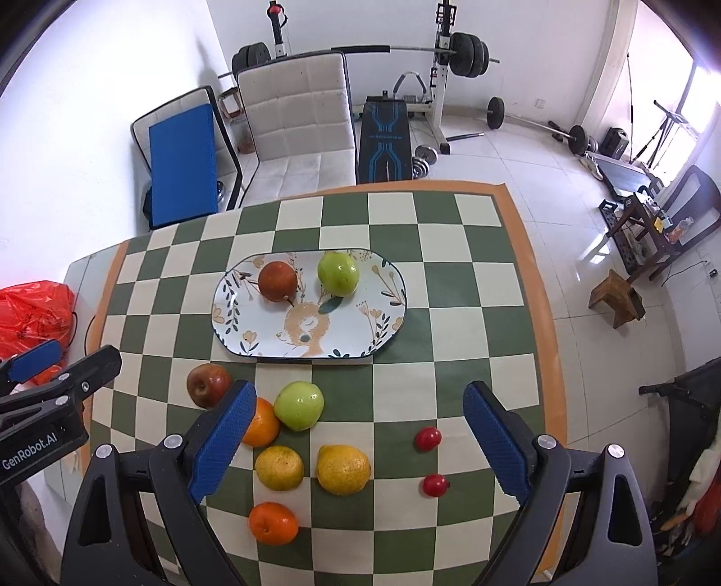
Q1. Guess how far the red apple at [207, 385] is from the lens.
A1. ~11.9 in

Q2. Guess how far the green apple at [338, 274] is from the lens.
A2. ~13.8 in

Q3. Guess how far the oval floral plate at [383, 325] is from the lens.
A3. ~14.3 in

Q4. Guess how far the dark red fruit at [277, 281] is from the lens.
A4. ~13.8 in

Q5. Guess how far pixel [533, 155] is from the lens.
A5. ~63.2 in

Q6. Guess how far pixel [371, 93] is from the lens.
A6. ~64.1 in

